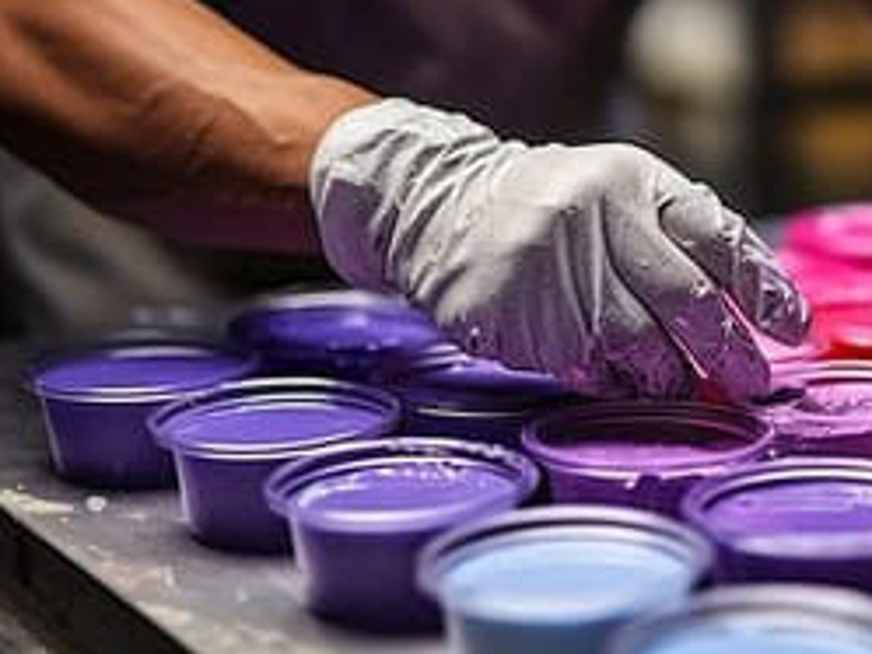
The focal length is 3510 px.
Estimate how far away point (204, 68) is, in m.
1.222
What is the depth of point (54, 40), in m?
1.242
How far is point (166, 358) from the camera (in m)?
1.250
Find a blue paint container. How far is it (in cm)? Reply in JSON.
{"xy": [555, 603], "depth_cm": 97.6}
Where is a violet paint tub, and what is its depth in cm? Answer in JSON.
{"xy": [386, 519], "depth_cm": 103.0}
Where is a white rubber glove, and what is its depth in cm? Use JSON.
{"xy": [551, 253], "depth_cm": 112.3}
